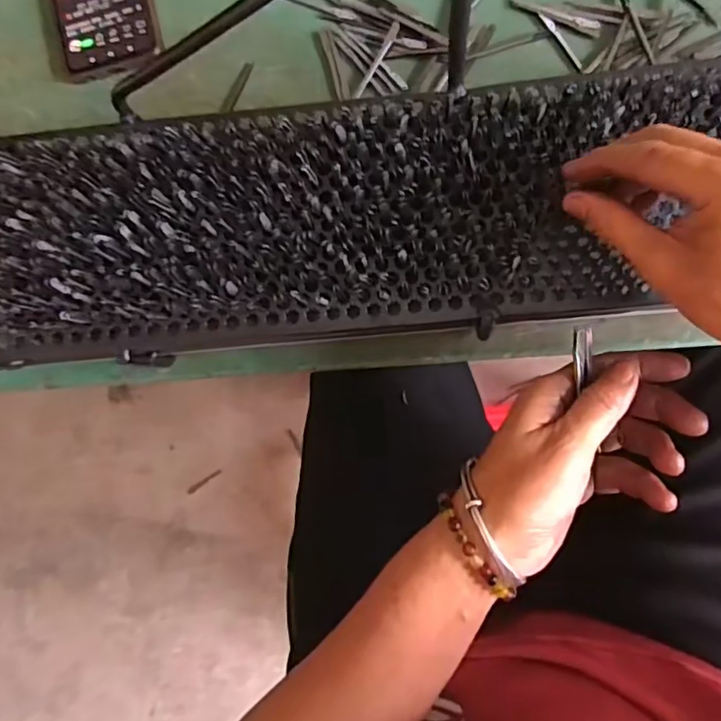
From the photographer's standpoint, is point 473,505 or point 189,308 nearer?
point 473,505

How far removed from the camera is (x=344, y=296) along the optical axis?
1.085ft

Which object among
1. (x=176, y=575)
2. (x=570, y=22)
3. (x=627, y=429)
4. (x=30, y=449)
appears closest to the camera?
(x=627, y=429)

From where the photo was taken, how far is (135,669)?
1.095 m

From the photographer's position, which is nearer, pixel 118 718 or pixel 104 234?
pixel 104 234

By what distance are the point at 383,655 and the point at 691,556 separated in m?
0.249

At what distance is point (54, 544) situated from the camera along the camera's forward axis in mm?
1075

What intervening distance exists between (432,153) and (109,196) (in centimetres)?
19.3

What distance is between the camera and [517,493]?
0.260m

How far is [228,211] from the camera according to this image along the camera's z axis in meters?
0.332

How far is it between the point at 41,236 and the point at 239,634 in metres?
0.901

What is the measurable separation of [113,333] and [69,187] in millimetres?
91

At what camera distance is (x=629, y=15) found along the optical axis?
36.9cm

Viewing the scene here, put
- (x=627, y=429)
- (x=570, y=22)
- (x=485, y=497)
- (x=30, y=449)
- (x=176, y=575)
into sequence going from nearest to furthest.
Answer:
1. (x=485, y=497)
2. (x=627, y=429)
3. (x=570, y=22)
4. (x=176, y=575)
5. (x=30, y=449)

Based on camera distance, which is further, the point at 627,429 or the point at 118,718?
the point at 118,718

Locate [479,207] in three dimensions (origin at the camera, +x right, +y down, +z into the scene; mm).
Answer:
(70, -91, 321)

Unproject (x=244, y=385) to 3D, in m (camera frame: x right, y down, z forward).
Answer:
(-0.200, 0.036, 1.058)

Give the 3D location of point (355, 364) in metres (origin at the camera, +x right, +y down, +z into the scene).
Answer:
(-0.002, 0.001, 0.392)

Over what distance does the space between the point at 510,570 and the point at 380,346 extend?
167mm

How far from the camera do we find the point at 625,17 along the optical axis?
1.217ft

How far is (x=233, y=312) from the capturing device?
0.340 metres

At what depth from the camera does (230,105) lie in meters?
0.419

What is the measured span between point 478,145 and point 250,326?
0.558 ft
